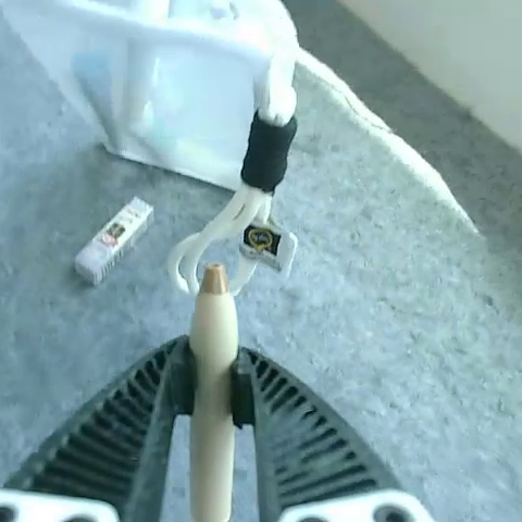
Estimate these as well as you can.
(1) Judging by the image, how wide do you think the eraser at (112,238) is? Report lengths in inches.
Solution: 0.7in
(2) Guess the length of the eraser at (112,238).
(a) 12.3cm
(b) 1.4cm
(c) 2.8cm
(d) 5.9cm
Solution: d
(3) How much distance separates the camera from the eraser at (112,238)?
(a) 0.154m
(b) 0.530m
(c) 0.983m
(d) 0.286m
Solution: d
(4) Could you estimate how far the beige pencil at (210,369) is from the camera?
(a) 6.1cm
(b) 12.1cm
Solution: b
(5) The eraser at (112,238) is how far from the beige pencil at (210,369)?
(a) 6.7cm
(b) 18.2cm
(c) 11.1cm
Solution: b
